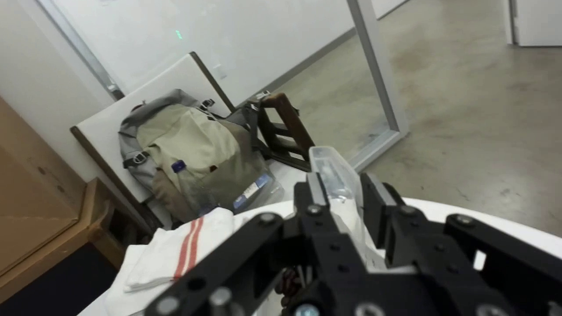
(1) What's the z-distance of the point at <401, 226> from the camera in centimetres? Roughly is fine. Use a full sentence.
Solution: From the lens, the point at <401, 226> is about 12 centimetres away.
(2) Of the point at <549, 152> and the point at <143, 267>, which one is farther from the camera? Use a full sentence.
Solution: Between the point at <143, 267> and the point at <549, 152>, the one lying at greater depth is the point at <549, 152>.
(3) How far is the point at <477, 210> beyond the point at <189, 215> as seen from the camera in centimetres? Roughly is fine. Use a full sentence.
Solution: The depth gap between the point at <189, 215> and the farther point at <477, 210> is 34 centimetres.
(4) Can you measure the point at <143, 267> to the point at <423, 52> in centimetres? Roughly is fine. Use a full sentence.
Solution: The estimated distance from the point at <423, 52> to the point at <143, 267> is 266 centimetres.
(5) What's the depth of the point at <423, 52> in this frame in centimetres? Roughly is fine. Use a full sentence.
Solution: The point at <423, 52> lies at roughly 255 centimetres from the camera.
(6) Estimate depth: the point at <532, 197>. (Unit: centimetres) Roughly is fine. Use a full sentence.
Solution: Relative to the camera, the point at <532, 197> sits at a depth of 118 centimetres.
